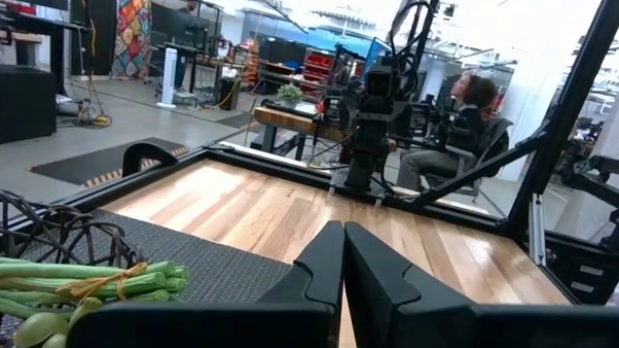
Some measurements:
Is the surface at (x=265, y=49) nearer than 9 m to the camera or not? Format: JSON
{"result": true}
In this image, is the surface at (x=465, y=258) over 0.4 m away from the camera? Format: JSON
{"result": true}
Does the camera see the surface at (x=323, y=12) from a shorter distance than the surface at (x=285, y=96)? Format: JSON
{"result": false}
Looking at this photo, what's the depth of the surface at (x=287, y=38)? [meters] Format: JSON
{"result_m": 5.23}
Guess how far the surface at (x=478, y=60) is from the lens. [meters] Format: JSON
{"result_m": 4.66}
